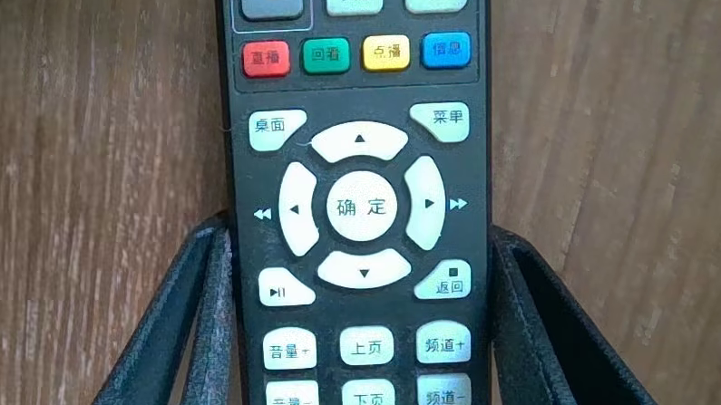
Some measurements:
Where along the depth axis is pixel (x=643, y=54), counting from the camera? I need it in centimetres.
~14.7 centimetres
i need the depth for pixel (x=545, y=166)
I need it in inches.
~5.8 inches
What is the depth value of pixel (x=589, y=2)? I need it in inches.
~5.7 inches
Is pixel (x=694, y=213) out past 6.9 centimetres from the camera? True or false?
true
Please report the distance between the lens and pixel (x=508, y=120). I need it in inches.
~5.7 inches
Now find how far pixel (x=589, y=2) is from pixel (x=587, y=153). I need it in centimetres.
~3.5 centimetres
